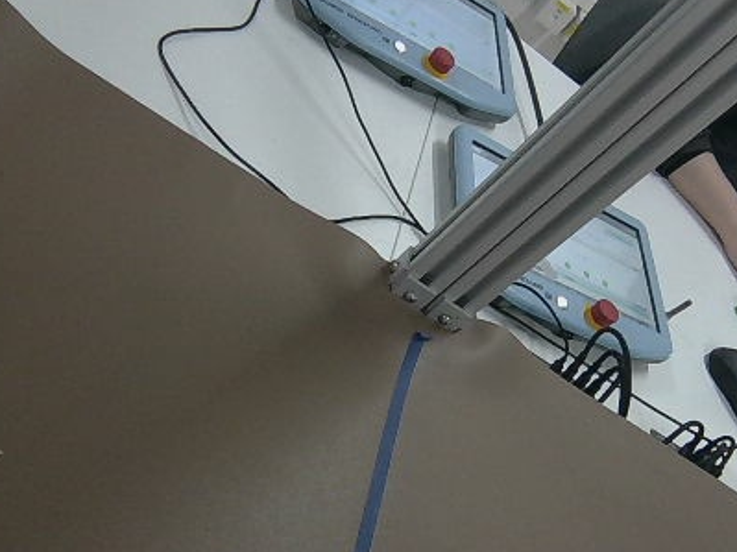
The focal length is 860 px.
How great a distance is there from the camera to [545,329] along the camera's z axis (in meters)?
0.88

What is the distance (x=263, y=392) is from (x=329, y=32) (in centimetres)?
56.4

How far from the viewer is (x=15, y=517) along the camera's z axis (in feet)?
1.32

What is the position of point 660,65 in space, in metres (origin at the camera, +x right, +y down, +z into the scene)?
(0.159, -0.115, 0.468)

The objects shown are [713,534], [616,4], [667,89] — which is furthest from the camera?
[616,4]

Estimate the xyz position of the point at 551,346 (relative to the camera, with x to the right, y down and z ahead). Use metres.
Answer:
(0.186, 0.071, 0.862)

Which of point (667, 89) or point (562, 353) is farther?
point (562, 353)

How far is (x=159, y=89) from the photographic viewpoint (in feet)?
2.54

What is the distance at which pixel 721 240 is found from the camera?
124.8 cm

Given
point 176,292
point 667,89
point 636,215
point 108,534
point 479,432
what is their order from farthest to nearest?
point 636,215
point 479,432
point 176,292
point 667,89
point 108,534

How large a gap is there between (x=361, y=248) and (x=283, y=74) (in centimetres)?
32.1

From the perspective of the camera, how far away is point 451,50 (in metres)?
1.05

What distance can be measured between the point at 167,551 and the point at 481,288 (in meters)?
0.28

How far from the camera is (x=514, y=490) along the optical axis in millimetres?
587

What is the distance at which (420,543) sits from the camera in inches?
20.38

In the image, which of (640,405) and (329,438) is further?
(640,405)

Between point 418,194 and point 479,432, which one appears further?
point 418,194

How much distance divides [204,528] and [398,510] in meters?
0.13

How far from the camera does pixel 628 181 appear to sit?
519 millimetres

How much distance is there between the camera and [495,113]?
102.9 cm

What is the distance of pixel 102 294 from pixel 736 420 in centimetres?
79.5

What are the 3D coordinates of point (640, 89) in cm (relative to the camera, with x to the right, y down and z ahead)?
(15.2, -10.4, 48.0)

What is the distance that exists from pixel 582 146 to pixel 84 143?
30.6 cm
